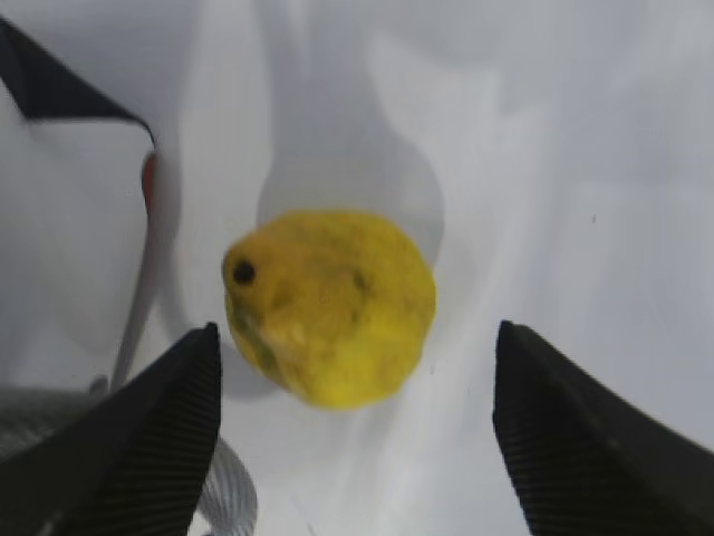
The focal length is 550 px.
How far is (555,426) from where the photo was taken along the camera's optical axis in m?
0.090

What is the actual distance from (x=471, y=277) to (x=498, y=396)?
111 millimetres

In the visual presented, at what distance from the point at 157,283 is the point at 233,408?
0.064 meters

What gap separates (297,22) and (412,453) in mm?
186

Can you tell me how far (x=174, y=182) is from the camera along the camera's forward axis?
0.237 metres

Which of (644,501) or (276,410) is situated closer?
(644,501)

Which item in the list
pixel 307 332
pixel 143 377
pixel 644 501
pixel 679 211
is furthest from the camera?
pixel 679 211

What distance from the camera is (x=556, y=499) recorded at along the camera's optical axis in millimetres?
90

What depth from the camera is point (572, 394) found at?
8.9cm

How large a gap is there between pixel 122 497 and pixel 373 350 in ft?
0.330

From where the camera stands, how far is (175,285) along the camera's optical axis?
0.240 meters

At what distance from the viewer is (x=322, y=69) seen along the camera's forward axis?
228 mm

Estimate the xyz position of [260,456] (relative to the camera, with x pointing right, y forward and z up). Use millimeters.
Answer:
(-43, 238, -90)

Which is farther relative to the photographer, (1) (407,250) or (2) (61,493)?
(1) (407,250)

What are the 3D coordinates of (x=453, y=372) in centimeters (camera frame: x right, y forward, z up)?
(3.9, 22.7, -5.2)

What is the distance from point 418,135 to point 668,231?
10.5 cm

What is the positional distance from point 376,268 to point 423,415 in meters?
0.088

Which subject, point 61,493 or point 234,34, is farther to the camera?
point 234,34

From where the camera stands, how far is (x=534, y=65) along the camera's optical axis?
218 millimetres

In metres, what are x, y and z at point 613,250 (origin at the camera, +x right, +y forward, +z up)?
(0.100, 0.218, -0.001)

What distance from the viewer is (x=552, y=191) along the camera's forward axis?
0.721 ft

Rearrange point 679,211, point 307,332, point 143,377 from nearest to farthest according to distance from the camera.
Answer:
point 143,377 < point 307,332 < point 679,211

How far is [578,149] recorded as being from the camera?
0.218m
